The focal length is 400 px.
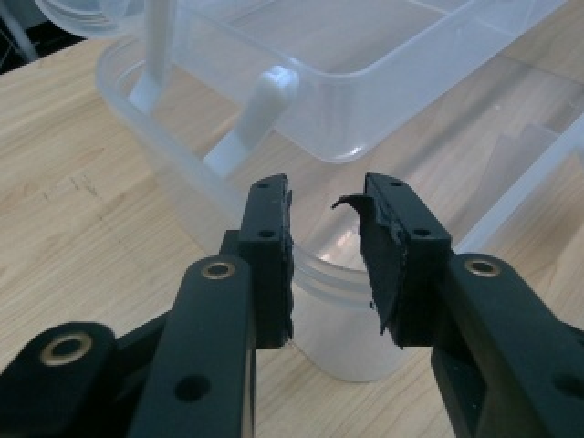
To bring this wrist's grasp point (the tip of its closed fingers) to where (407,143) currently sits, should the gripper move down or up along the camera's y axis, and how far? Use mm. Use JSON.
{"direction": "up", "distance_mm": 57}

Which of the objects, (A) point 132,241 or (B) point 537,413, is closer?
(B) point 537,413

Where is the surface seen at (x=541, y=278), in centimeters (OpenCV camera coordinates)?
(13.8, 3.3, 21.6)

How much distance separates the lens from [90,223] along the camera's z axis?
26.4 centimetres

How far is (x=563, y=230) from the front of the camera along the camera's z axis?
0.233m

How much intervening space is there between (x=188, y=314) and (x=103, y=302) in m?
0.188

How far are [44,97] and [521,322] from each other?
421 millimetres

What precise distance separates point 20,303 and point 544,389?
0.861 feet

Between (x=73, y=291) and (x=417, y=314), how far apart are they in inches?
8.49

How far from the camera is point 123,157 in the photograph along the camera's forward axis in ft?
0.996

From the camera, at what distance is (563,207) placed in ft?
0.799

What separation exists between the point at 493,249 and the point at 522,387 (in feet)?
0.653

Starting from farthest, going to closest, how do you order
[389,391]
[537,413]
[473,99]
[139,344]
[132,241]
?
1. [473,99]
2. [132,241]
3. [389,391]
4. [139,344]
5. [537,413]

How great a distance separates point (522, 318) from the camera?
0.062m

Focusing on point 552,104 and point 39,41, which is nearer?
point 552,104

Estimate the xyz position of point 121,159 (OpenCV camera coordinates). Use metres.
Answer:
(-0.130, -0.045, 0.303)

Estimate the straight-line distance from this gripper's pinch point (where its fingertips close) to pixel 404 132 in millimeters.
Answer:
208

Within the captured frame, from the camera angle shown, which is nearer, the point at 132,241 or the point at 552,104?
the point at 132,241

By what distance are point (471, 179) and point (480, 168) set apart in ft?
0.043

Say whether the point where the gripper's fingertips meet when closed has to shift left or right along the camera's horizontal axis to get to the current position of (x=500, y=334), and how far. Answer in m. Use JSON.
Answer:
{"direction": "right", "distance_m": 0.019}

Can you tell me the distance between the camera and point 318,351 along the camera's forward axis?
0.183 meters

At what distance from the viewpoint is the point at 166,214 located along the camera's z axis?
26.4 cm

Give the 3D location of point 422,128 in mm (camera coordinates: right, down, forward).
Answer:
(98, -68, 296)

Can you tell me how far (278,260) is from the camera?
83 millimetres

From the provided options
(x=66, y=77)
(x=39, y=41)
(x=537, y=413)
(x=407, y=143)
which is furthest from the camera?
(x=39, y=41)

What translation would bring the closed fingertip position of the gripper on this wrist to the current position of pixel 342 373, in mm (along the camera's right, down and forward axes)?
(12, 70, 74)

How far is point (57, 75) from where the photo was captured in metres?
0.387
